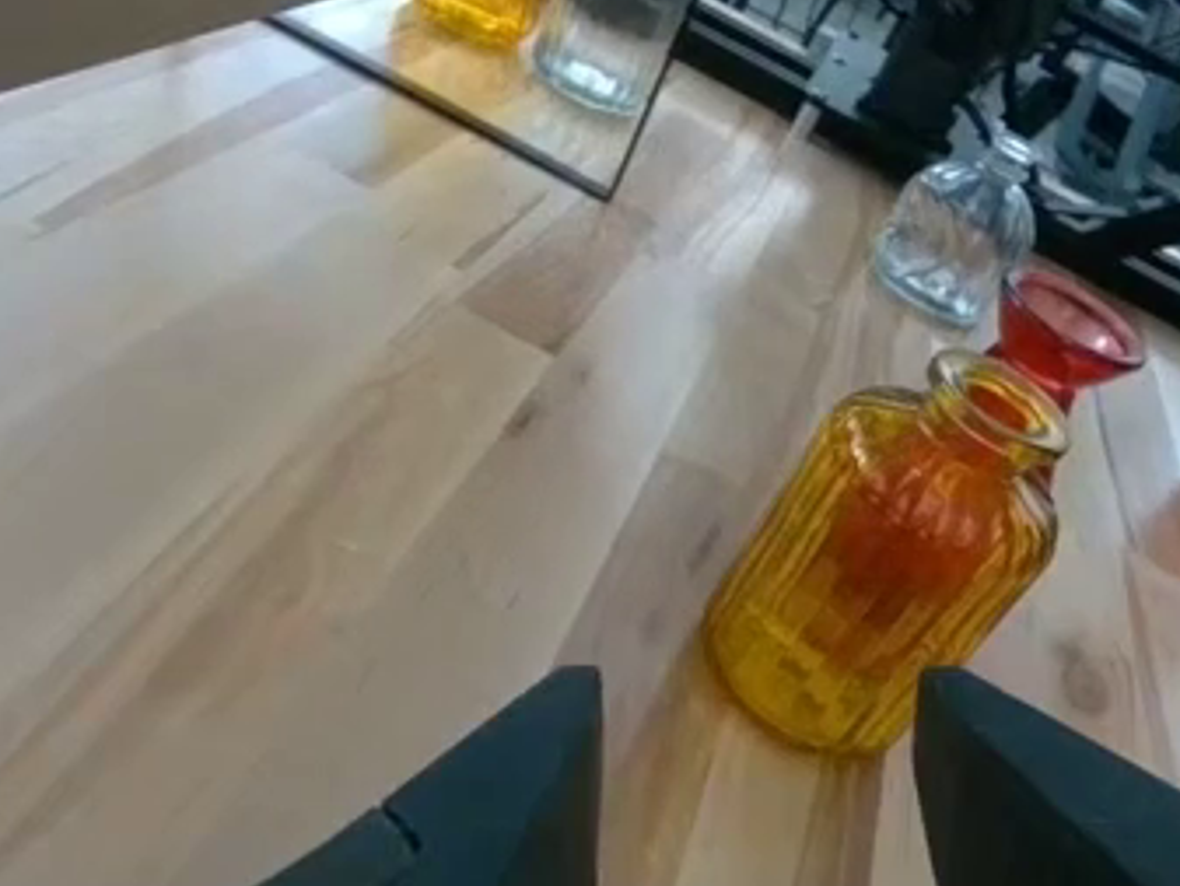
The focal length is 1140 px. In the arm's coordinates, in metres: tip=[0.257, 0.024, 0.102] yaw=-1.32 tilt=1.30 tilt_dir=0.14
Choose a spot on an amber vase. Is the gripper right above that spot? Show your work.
Amber vase: pixel (901, 548)
Spot straight below the gripper: below the picture
Offset right in the picture ≈ 0.065 m
Offset up in the picture ≈ 0.121 m
Picture right, in the arm's axes = (cos(yaw), sin(yaw)) = (cos(-1.32), sin(-1.32)) = (0.248, -0.969)
Picture up, in the arm's axes = (-sin(yaw), cos(yaw)) = (0.969, 0.248)
Move = offset right × picture right + offset up × picture up = 0.065 × (0.248, -0.969) + 0.121 × (0.969, 0.248) = (0.133, -0.033) m
Target = tip + move = (0.257, 0.024) + (0.133, -0.033) = (0.390, -0.009) m
Length of the move = √(0.133² + (-0.033)²) = 0.137 m
Lined up (within 0.02 m)? 0.137 ≥ 0.02, so no
